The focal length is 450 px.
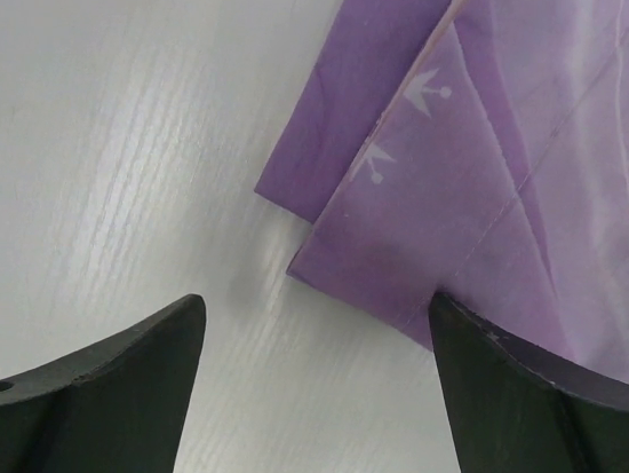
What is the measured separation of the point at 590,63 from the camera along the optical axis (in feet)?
0.442

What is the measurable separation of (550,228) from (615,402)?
0.308ft

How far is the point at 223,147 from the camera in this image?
15.1cm

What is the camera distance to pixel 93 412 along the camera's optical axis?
0.077 meters

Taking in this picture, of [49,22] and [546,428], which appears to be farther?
[49,22]

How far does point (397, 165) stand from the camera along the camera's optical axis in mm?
146

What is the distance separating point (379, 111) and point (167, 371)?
0.098m

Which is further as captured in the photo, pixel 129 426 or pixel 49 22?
pixel 49 22

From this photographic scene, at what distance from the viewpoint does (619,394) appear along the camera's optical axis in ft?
0.229

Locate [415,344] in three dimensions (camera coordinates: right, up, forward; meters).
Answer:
(0.037, -0.039, 0.162)

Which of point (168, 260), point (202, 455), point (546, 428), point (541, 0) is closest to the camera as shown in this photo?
point (546, 428)

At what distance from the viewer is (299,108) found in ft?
0.476

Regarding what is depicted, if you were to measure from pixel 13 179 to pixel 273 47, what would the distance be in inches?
4.07

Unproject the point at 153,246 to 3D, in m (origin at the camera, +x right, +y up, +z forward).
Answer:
(-0.057, -0.004, 0.161)

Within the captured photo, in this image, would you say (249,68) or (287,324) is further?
(287,324)

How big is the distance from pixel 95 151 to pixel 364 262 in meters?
0.100

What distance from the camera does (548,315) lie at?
0.154m

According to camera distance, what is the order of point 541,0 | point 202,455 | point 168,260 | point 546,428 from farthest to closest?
point 202,455 > point 168,260 > point 541,0 > point 546,428

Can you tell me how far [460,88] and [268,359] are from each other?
116 mm

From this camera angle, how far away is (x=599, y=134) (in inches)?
5.48

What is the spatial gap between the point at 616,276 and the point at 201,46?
0.517 feet

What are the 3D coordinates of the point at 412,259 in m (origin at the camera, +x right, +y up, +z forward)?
(0.034, -0.008, 0.153)

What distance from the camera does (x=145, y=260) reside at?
16.3 cm
